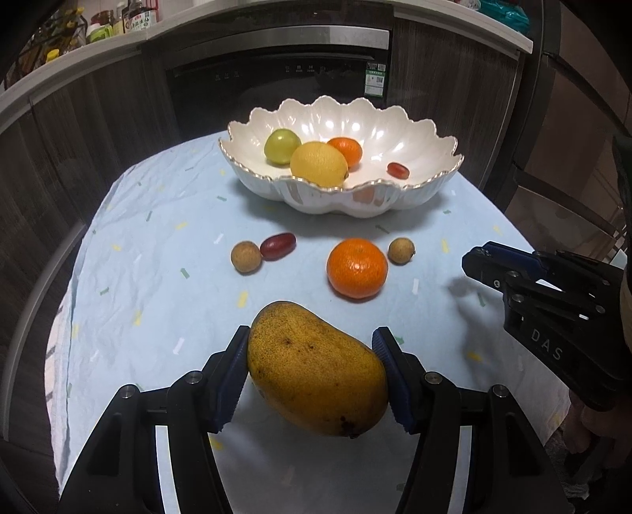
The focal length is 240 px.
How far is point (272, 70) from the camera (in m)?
0.428
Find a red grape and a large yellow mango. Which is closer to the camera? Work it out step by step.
Red grape: pixel (278, 245), depth ≈ 20.3 cm
Large yellow mango: pixel (316, 367), depth ≈ 8.8 cm
Depths: 8.8 < 20.3
Answer: large yellow mango
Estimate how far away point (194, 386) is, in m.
0.068
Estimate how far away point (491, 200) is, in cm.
52.7
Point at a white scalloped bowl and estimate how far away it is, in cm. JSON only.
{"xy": [415, 197], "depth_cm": 19.4}
